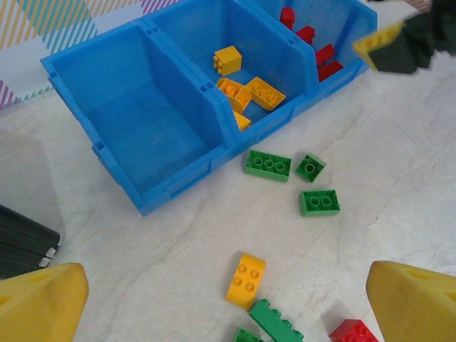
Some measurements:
Input: If the yellow brick near 247,277 and the red lego near 352,330 were both pushed rightward across the camera's view, which of the red lego near 352,330 or the yellow brick near 247,277 would be in the lead?
Output: the red lego
Input: Would pulling the green brick near 315,203 to the left bring it closer to the centre of the photo?
Output: yes
Input: Is 'go right' good advice for getting the gripper to the green brick near 315,203, judging by the camera view?
Output: yes
Input: With y measured upward from the image's bottom edge, which of the green brick near 315,203 or the red lego near 352,330 comes first when sorting by y ascending?
Output: the red lego
Input: From the wrist camera's view, if the gripper slides left, is it moving toward or away from the red lego near 352,330?
Output: away from
